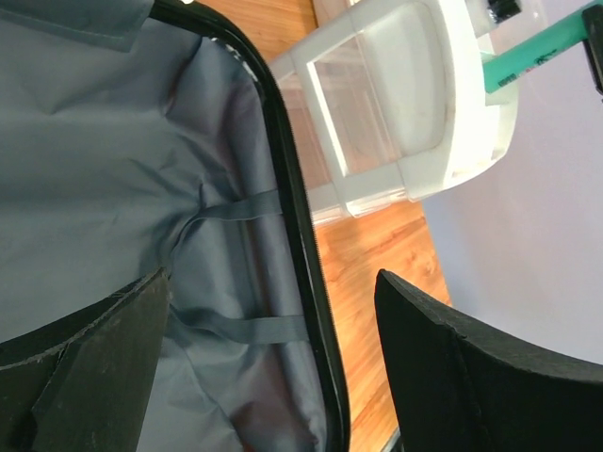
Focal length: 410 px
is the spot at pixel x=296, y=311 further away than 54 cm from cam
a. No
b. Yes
a
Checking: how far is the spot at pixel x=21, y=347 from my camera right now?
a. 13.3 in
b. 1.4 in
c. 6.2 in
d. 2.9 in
d
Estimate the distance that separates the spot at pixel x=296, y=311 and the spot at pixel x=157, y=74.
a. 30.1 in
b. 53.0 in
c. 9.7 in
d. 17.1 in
c
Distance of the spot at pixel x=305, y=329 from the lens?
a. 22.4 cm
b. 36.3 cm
b
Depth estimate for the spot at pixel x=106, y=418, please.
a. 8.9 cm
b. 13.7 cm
a
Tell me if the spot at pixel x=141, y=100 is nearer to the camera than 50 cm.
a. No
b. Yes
b
